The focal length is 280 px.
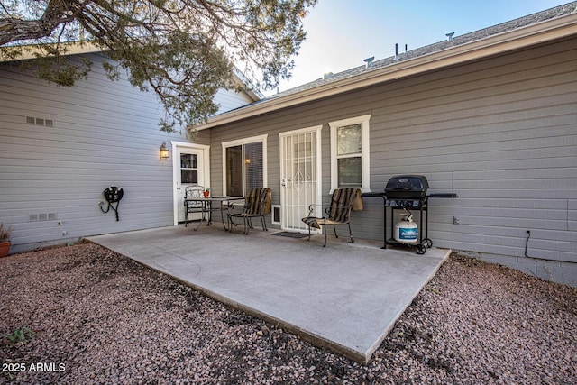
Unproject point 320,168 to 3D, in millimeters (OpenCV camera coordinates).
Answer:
(593, -451, 5156)

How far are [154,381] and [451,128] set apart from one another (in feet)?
13.7

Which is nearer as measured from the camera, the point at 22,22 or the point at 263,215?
the point at 22,22

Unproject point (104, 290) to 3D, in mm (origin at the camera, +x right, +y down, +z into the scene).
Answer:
(-1940, 1034, 2928)

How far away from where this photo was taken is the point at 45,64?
3859 millimetres

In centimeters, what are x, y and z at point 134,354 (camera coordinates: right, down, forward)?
(-101, 107, 183)

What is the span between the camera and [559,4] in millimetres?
4367

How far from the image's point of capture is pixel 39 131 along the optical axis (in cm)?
494

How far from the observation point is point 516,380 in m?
1.59

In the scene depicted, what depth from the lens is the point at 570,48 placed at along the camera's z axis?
305cm

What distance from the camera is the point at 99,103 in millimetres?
5641

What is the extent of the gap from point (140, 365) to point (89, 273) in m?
2.34

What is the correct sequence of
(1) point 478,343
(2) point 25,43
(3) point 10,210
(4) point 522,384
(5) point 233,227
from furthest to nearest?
(5) point 233,227
(3) point 10,210
(2) point 25,43
(1) point 478,343
(4) point 522,384

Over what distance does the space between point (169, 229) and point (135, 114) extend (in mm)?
2674

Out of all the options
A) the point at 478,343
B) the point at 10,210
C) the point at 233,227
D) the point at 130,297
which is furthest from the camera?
the point at 233,227

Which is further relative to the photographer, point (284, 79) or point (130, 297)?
point (284, 79)

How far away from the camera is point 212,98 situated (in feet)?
13.6

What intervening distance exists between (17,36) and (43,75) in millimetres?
1292

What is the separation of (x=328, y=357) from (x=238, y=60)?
381 centimetres

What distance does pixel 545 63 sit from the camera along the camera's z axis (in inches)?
125

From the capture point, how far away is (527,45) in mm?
3057

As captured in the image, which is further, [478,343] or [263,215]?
[263,215]

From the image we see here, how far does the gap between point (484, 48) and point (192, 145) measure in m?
6.14
